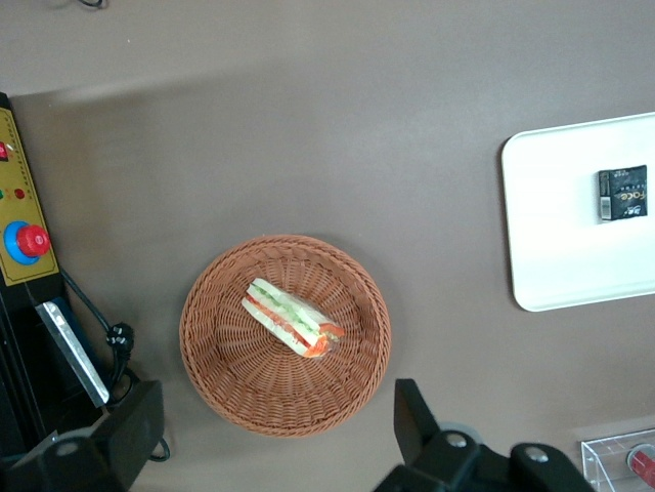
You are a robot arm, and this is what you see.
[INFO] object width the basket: 291 millimeters
